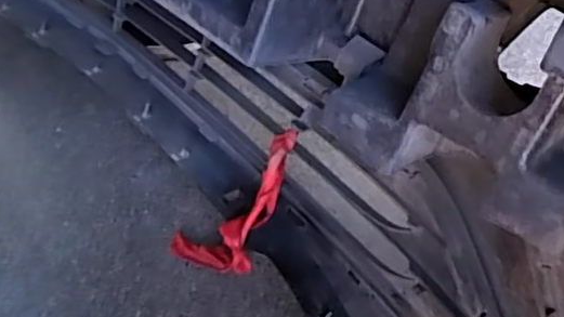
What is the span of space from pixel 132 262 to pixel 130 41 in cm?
25.7

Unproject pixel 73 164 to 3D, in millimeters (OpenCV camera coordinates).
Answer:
(-235, 7, 735)

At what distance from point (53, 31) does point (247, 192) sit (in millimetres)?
344

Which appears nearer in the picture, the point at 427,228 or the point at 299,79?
the point at 427,228

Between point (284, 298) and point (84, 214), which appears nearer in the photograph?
point (284, 298)

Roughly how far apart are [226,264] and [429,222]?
0.22 m

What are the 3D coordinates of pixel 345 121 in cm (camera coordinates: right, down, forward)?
(4.4, -2.5, 43.8)

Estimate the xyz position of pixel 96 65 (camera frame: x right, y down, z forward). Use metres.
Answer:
(-0.216, -0.109, 0.753)

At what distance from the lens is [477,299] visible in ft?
1.52

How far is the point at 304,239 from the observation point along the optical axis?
2.003ft

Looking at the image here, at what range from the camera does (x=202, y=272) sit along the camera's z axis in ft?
2.12

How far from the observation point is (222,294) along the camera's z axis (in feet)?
2.07

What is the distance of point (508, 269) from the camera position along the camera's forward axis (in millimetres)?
477

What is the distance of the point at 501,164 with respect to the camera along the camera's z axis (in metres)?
0.36

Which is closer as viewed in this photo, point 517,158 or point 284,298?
point 517,158

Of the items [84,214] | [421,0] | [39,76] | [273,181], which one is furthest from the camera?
[39,76]

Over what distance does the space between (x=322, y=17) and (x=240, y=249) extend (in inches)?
8.82

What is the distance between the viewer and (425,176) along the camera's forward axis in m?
0.50

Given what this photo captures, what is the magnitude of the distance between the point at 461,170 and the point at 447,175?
1.2 cm

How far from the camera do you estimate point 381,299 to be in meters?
0.52

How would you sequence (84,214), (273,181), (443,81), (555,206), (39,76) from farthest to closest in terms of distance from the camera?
(39,76) > (84,214) > (273,181) > (443,81) > (555,206)

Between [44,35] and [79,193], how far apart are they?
0.727 feet

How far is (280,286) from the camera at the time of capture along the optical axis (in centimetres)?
63.4
